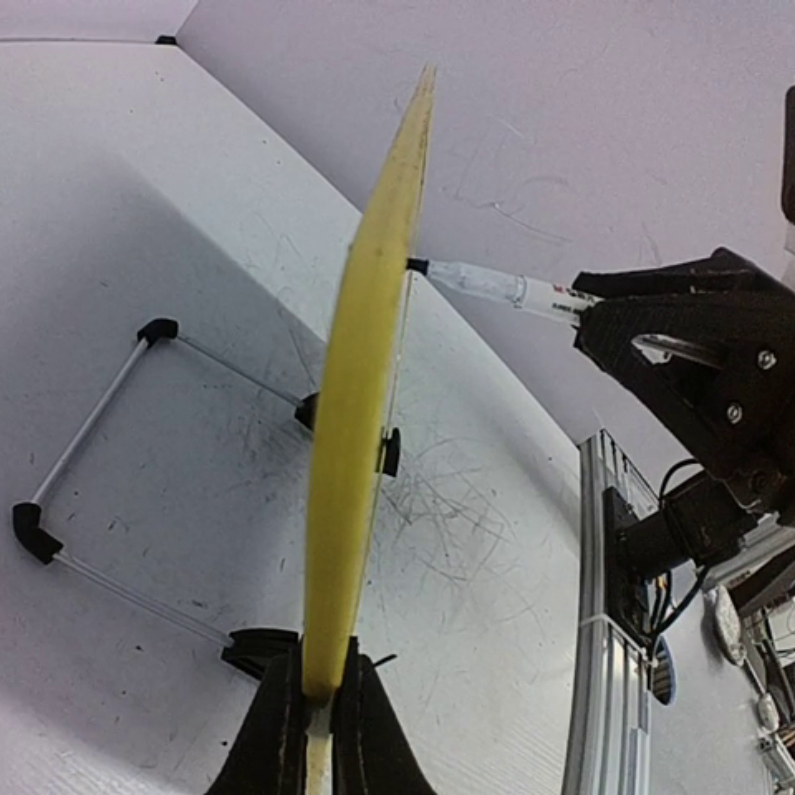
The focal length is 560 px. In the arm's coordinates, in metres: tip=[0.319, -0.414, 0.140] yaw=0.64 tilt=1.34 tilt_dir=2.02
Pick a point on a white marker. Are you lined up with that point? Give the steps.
White marker: pixel (555, 302)
Going straight down, the gripper lands at: (99, 746)
Error right in the picture: about 0.044 m
Error up in the picture: about 0.098 m
Picture right, in the arm's axes = (cos(yaw), sin(yaw)) = (cos(0.64), sin(0.64)) = (0.802, 0.597)
Picture up, in the arm's axes = (-sin(yaw), cos(yaw)) = (-0.597, 0.802)
Move = error right * picture right + error up * picture up = 0.044 * (0.802, 0.597) + 0.098 * (-0.597, 0.802) = (-0.023, 0.105) m
Target = tip + move = (0.319, -0.414) + (-0.023, 0.105) = (0.296, -0.309) m
Length of the move = sqrt((-0.023)^2 + 0.105^2) = 0.107 m
Lined up (within 0.02 m)? 0.107 >= 0.02, so no
